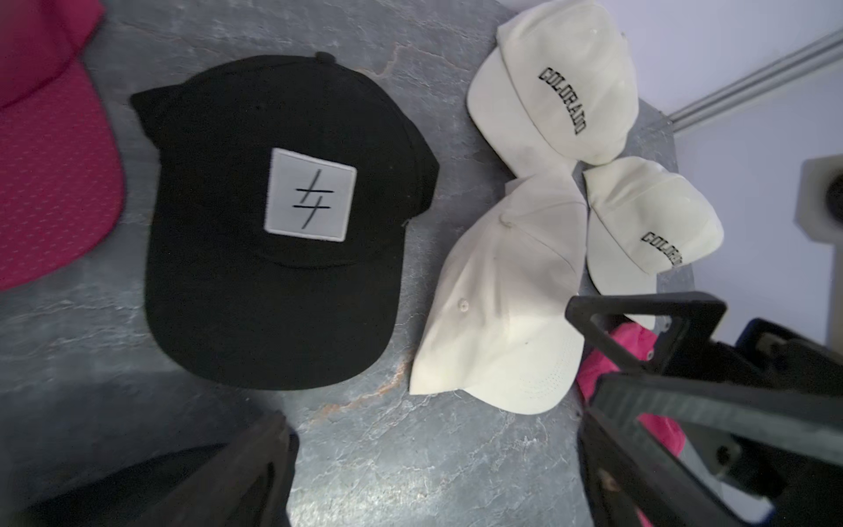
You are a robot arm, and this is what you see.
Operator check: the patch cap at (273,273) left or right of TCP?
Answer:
Confirmed: left.
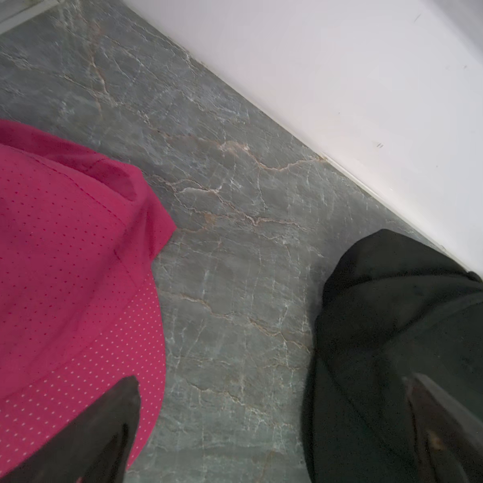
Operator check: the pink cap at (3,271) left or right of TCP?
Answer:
Confirmed: left.
